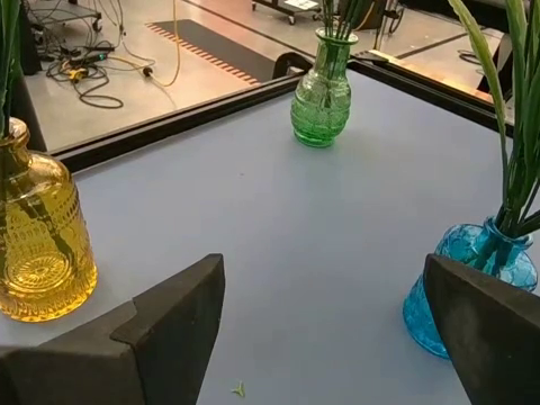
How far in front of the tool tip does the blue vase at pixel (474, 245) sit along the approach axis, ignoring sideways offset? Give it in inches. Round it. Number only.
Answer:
5
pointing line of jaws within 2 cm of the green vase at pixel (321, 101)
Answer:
nope
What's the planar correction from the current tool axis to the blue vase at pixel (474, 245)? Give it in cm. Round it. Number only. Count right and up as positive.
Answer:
(+11, -5)
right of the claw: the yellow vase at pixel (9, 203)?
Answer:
nope
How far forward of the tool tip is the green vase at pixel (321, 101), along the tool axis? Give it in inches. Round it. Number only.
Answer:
14
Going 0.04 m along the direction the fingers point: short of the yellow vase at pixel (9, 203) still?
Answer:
yep
